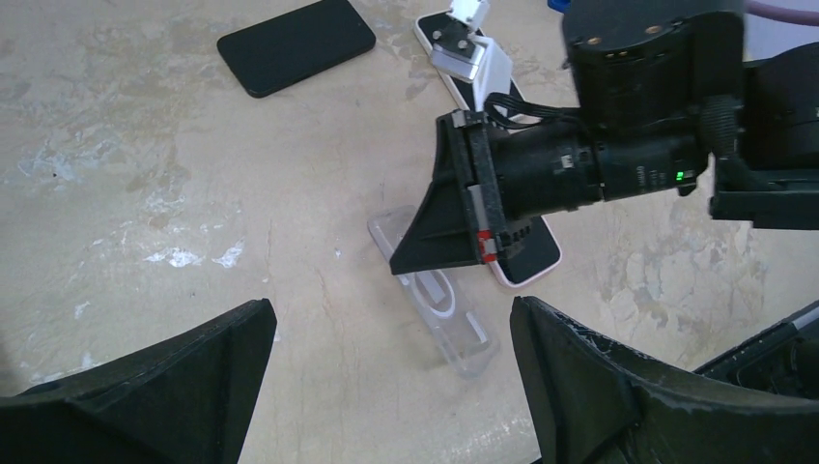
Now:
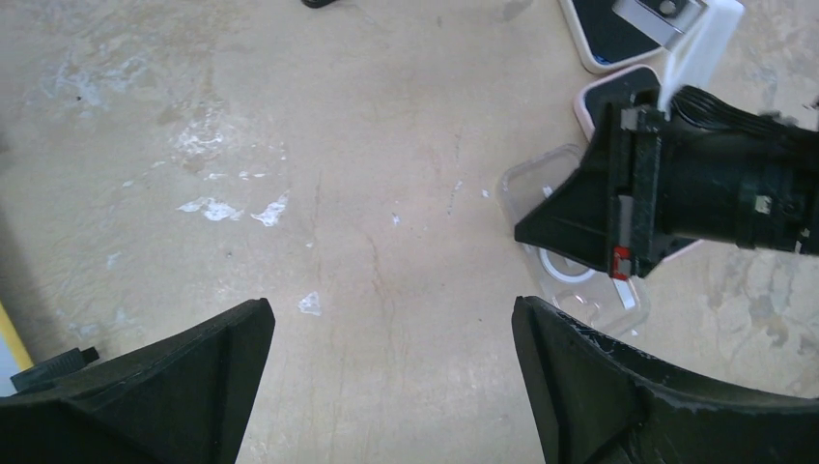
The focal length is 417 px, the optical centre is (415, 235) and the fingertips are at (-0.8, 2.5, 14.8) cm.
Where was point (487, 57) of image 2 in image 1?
[397, 126]
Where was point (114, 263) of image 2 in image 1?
[82, 313]
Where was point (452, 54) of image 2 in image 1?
[370, 125]
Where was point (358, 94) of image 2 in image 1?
[298, 158]
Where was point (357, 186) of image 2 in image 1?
[303, 228]
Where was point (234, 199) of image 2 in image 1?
[196, 247]
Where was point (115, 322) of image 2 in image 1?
[81, 367]
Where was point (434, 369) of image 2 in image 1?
[385, 378]
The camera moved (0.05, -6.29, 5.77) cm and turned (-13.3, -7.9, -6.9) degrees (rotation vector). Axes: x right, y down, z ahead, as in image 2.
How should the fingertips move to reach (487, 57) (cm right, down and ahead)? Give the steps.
Match in image 1: (397, 126)
Lens distortion: small
With the camera's turn undone = (397, 126) rotated by (13.3, 7.9, 6.9) degrees = (477, 15)
Disparity in y = 15 − 57 = -42 px
Pixels from centre = 15 − 235 = -220 px
Depth = (focal length × move down − pixels from centre × move ahead) ÷ disparity = (417 × (-6.29) − (-220) × 5.77) ÷ (-42) = (-2622.93 − (-1269.4)) ÷ (-42) = -1353.53 ÷ (-42) = 32.2 cm
Right of the camera = (x − centre x) × depth ÷ focal length = (487 − 415) × 32.2 ÷ 417 = 5.6 cm
Down from the camera = (y − centre y) × depth ÷ focal length = (57 − 235) × 32.2 ÷ 417 = -13.7 cm
From the fingertips = (right, down, depth) − fingertips = (5.6, -13.7, 32.2) − (-0.8, 2.5, 14.8) = (6.4, -16.2, 17.4) cm
If I closed now, would that point be between the fingertips? no
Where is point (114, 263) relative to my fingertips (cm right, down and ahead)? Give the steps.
Match in image 1: (82, 313)
Lens distortion: small
With the camera's turn undone = (82, 313) rotated by (13.3, 7.9, 6.9) degrees = (168, 179)
Disparity in y = 179 − 263 = -84 px
Pixels from centre = 179 − 235 = -56 px
Depth = (focal length × move down − pixels from centre × move ahead) ÷ disparity = (417 × (-6.29) − (-56) × 5.77) ÷ (-84) = (-2622.93 − (-323.12)) ÷ (-84) = -2299.81 ÷ (-84) = 27.4 cm
Right of the camera ≈ -20.1 cm
Down from the camera ≈ 1.8 cm
From the fingertips = (right, down, depth) − fingertips = (-20.1, 1.8, 27.4) − (-0.8, 2.5, 14.8) = (-19.3, -0.7, 12.6) cm
If I closed now, would that point be between the fingertips? no
